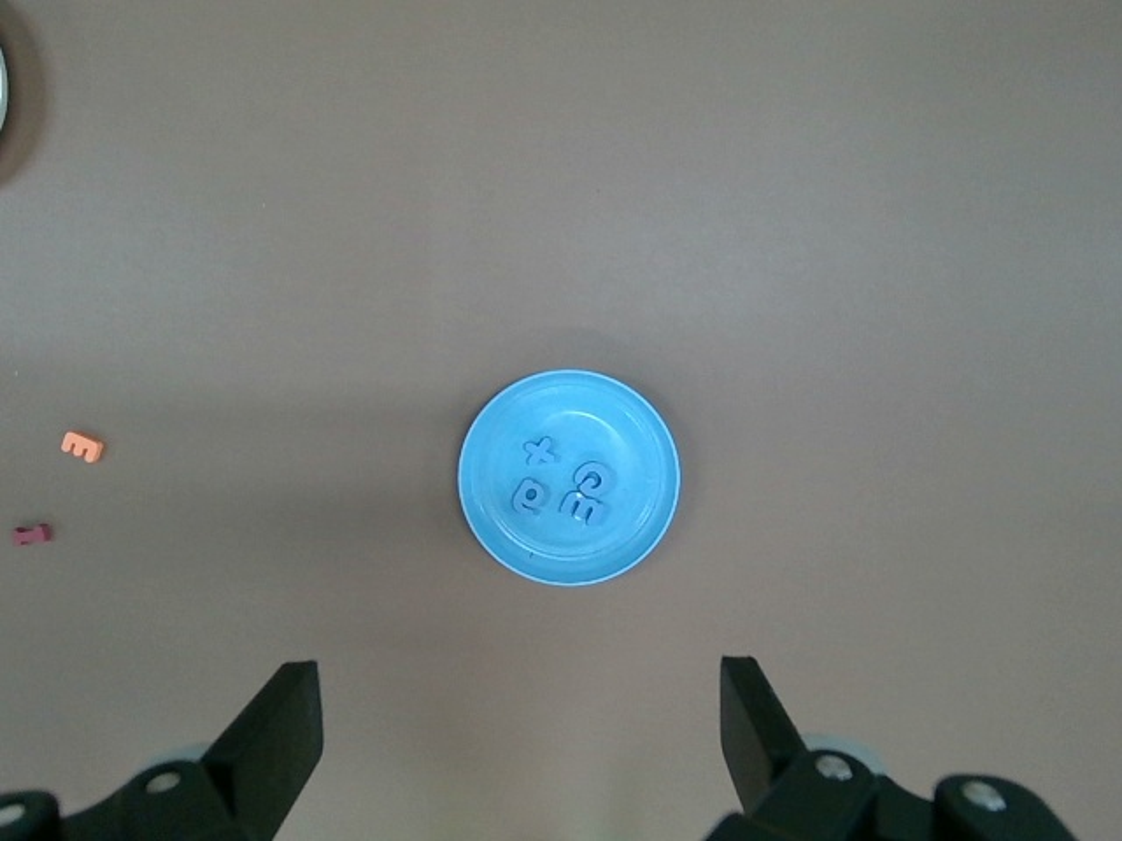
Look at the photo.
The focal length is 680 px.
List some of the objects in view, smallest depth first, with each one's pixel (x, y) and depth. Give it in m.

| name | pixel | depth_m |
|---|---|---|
| blue toy letter | [593, 479] | 0.624 |
| blue plate | [568, 477] | 0.625 |
| blue toy letter | [530, 496] | 0.627 |
| blue toy letter | [577, 505] | 0.628 |
| orange toy letter | [81, 445] | 0.628 |

